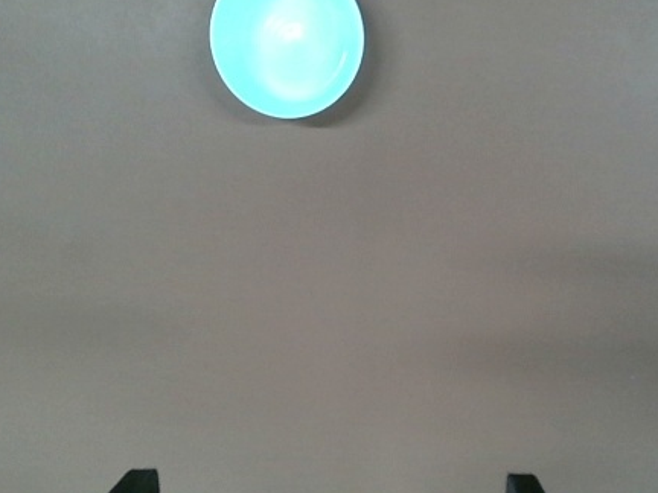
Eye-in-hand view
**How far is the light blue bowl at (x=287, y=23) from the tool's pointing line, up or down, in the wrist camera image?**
Up 229mm.

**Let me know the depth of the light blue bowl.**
490mm.

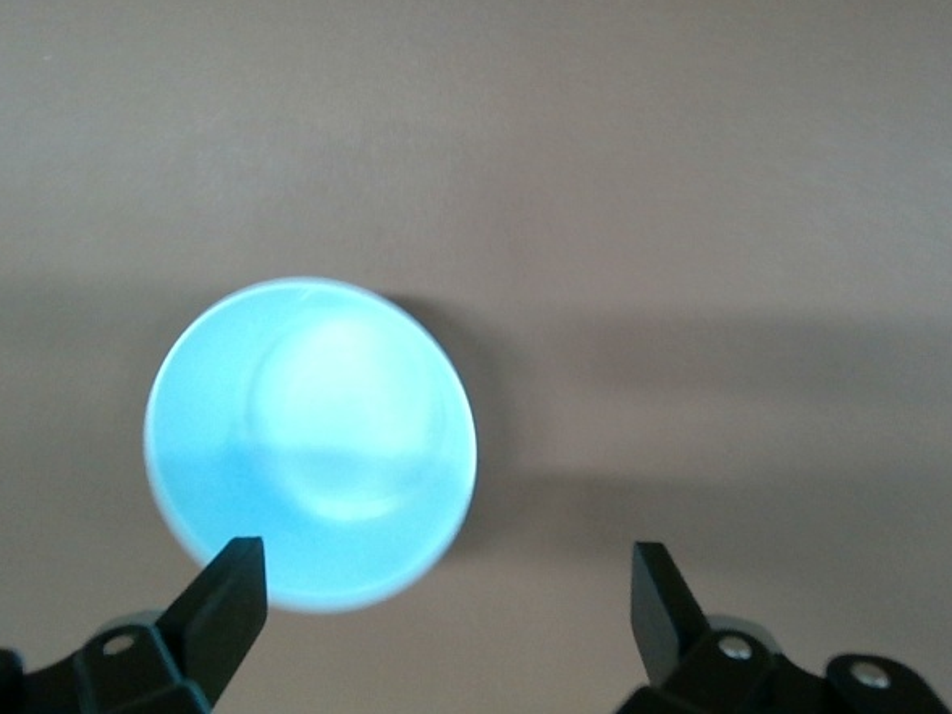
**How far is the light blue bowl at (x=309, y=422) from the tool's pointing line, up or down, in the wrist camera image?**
Up 9mm.

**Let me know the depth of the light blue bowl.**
260mm.

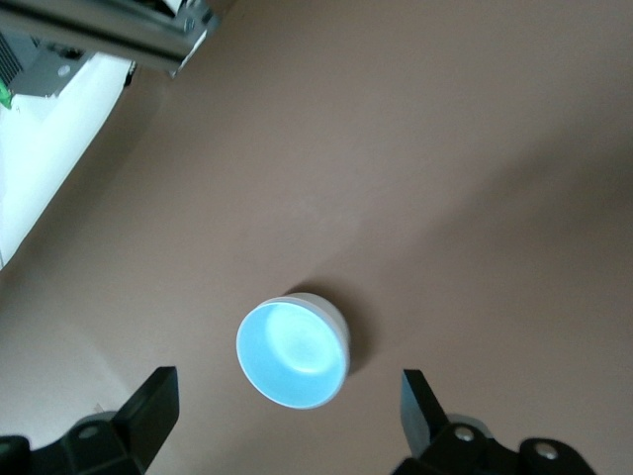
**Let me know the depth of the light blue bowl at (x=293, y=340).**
444mm.

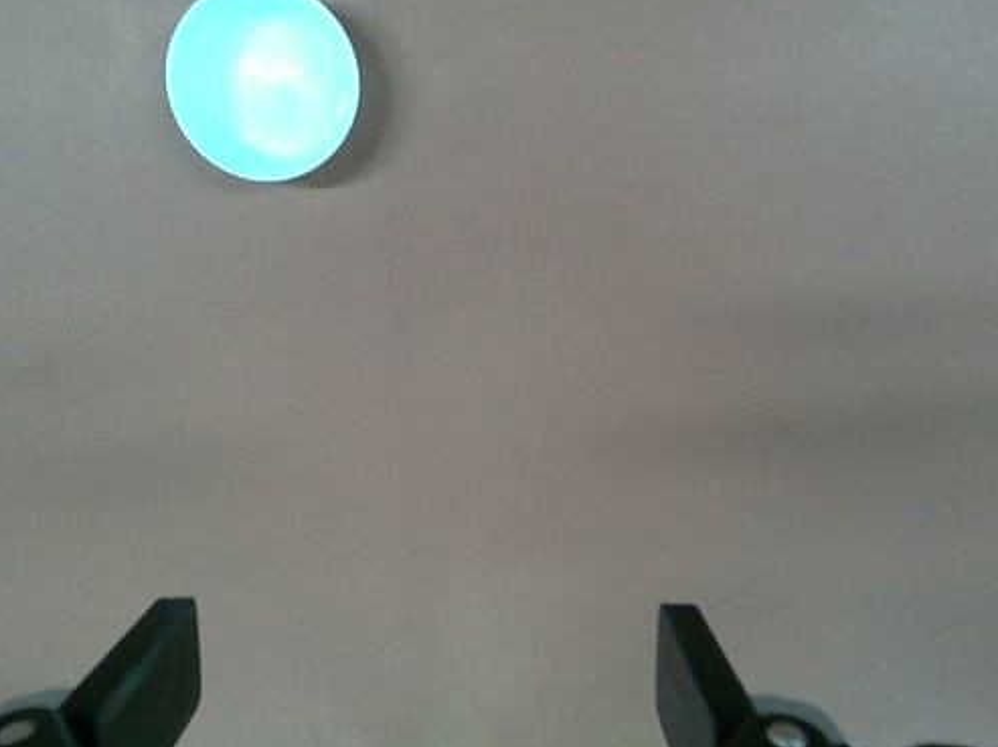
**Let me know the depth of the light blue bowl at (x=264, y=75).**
518mm.

